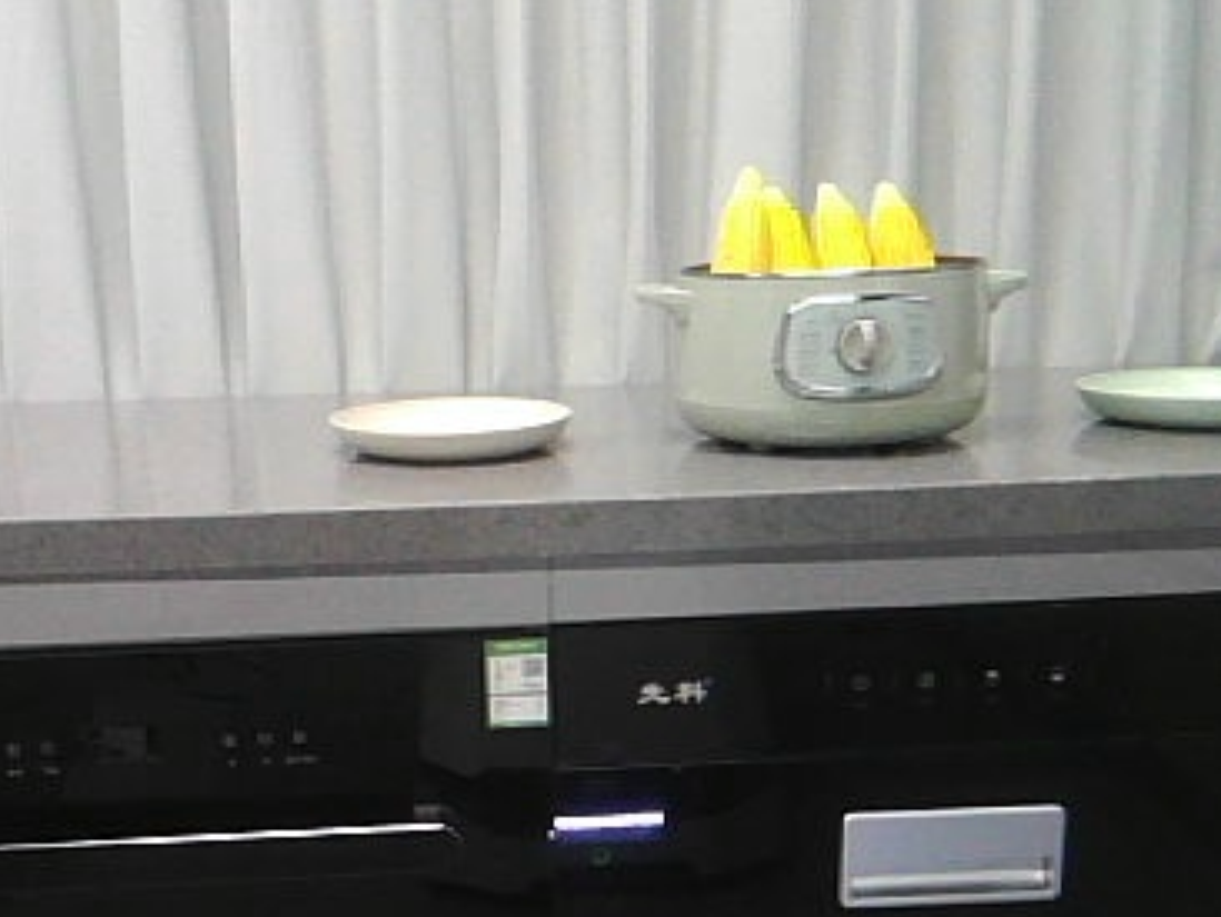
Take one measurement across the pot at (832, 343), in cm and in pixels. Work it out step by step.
Actual span: about 12.5 cm
Edges: (830, 272), (836, 446)
Apparent span = sqrt((836 - 830)^2 + (446 - 272)^2) = 174 px
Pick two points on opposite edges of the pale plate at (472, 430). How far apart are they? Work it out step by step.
Actual span: about 17.6 cm
Edges: (335, 430), (562, 430)
Apparent span = 562 - 335 = 227 px
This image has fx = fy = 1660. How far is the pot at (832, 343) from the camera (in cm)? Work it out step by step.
Distance = focal length * actual span / apparent span = 1660 * 12.5 / 174 = 119.3 cm
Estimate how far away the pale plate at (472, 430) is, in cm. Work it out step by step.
Distance = focal length * actual span / apparent span = 1660 * 17.6 / 227 = 128.7 cm
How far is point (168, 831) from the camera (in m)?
1.187
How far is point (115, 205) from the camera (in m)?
1.689
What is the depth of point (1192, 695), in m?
1.195
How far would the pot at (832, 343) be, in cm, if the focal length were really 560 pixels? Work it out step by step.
Distance = focal length * actual span / apparent span = 560 * 12.5 / 174 = 40.2 cm
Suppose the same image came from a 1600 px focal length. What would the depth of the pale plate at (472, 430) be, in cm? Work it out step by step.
Distance = focal length * actual span / apparent span = 1600 * 17.6 / 227 = 124.1 cm
